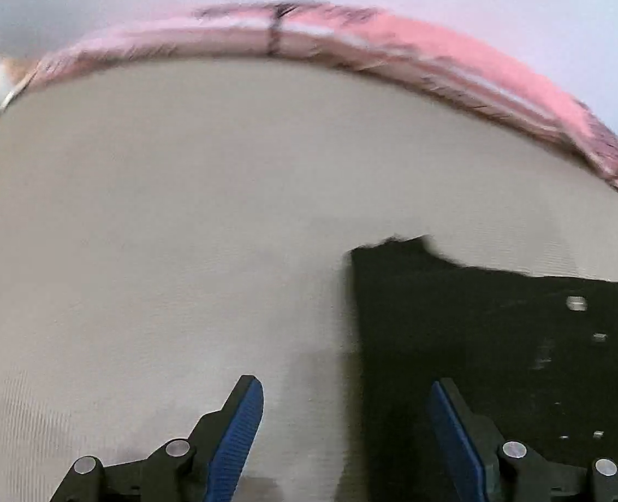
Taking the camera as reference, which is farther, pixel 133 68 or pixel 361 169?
pixel 133 68

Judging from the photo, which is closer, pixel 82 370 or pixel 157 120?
pixel 82 370

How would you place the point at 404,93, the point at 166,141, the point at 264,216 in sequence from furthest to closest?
1. the point at 404,93
2. the point at 166,141
3. the point at 264,216

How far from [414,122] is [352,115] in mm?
72

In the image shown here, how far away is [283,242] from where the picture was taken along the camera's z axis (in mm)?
216

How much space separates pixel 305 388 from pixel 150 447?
0.289 feet

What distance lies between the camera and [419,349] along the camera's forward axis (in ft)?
0.505

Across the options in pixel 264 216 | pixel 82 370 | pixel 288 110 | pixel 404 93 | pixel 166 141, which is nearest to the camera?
pixel 82 370

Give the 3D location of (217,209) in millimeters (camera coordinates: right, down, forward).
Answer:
(-63, -29, 224)

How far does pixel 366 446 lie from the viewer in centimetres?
13.3

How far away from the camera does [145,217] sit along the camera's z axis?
0.213 meters

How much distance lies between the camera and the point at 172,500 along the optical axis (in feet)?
0.171

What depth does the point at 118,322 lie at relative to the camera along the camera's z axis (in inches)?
6.64

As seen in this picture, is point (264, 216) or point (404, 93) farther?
point (404, 93)

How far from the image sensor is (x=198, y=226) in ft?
0.703

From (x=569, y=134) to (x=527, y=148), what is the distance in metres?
0.090

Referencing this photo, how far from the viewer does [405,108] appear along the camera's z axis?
353 millimetres

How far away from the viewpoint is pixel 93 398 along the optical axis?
141mm

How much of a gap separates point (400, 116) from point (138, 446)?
0.367 meters

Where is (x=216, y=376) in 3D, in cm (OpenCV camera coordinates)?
(-4.9, 6.3, 16.0)

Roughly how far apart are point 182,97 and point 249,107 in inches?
2.97

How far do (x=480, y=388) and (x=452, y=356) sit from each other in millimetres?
22

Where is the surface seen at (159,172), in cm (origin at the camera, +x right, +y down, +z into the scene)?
(-11.7, -6.3, 23.9)
